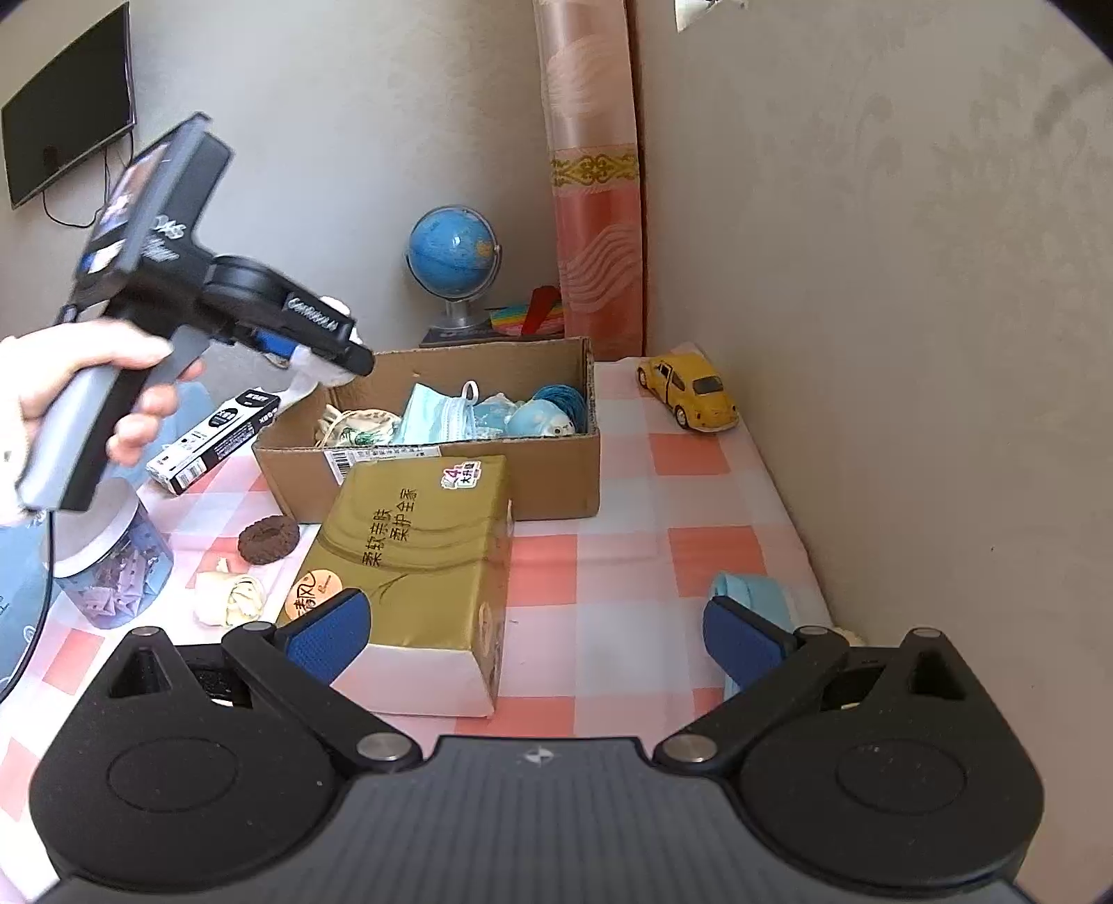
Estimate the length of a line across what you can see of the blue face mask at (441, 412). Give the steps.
Physical span ≈ 4.9 cm
Endpoints: (403, 415), (473, 411)
Apparent span = √((473 − 403)² + (415 − 411)²) = 70 px
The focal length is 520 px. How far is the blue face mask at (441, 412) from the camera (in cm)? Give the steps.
Distance from the camera = focal length × physical span ÷ apparent span = 520 × 4.9 ÷ 70 = 36.4 cm
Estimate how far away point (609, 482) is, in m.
0.356
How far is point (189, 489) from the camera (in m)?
0.404
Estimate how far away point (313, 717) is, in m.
0.061
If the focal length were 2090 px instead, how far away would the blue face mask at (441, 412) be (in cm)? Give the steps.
Distance from the camera = focal length × physical span ÷ apparent span = 2090 × 4.9 ÷ 70 = 146.3 cm
